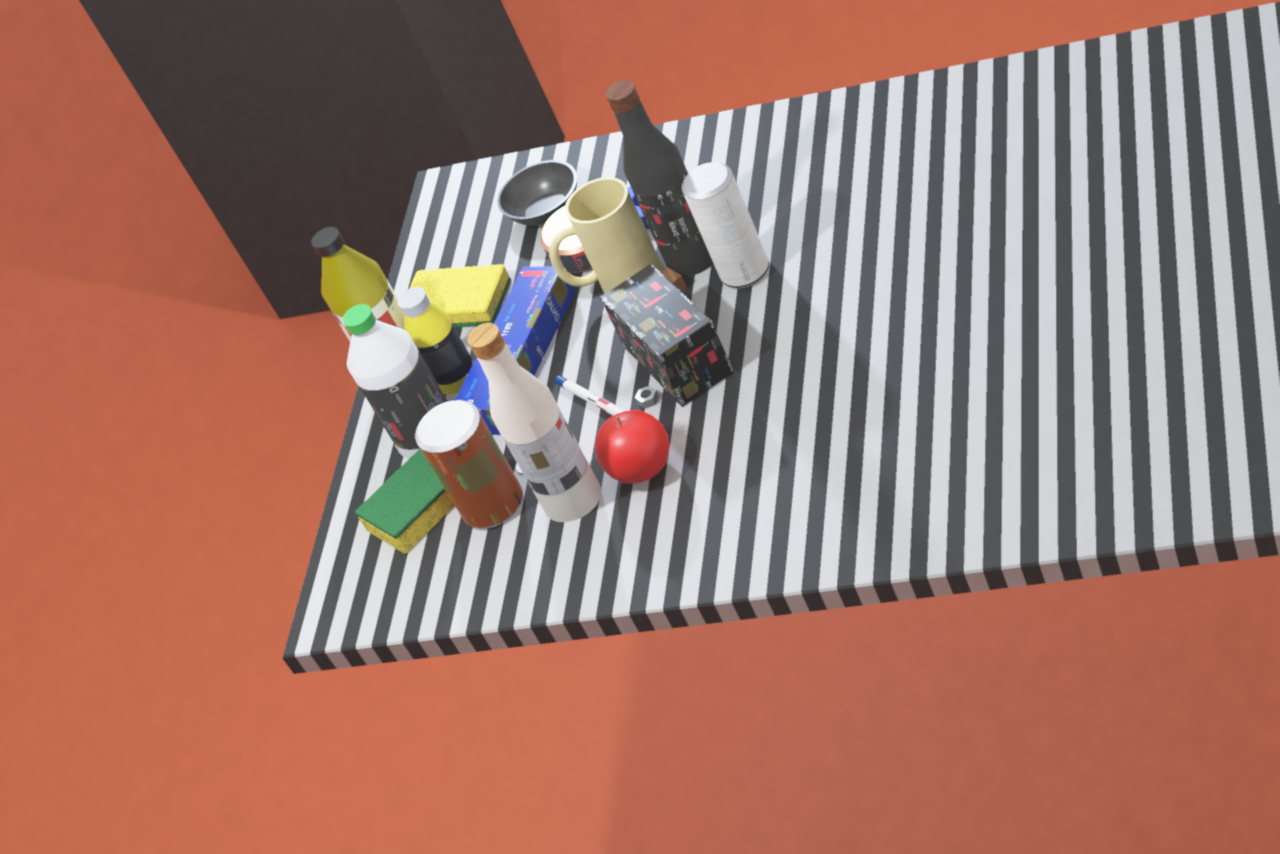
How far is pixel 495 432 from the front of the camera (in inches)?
90.57

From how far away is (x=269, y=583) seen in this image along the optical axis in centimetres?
355.5

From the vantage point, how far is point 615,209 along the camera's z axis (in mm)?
2300

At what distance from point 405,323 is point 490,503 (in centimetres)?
24.4

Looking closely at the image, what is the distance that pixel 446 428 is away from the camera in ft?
7.046

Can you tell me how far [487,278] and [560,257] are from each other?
0.281 ft

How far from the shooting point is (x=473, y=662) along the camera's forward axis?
3292 millimetres

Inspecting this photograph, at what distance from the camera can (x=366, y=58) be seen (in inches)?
139.69

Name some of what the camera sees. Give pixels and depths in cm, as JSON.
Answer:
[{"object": "sponge", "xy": [466, 292], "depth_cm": 244.0}, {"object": "can", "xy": [469, 464], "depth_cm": 215.0}]

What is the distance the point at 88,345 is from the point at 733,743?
5.604 feet

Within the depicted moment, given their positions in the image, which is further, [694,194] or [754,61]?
[754,61]

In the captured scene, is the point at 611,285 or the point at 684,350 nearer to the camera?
the point at 684,350

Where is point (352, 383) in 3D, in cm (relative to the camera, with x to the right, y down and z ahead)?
(-48.7, -7.4, 382.5)

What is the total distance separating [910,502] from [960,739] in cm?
93.6

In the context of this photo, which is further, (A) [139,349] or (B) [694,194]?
(A) [139,349]

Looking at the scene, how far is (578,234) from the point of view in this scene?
2327mm

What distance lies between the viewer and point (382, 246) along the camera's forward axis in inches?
151.50

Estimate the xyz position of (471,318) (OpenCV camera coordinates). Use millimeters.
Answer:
(-181, -117, 2425)
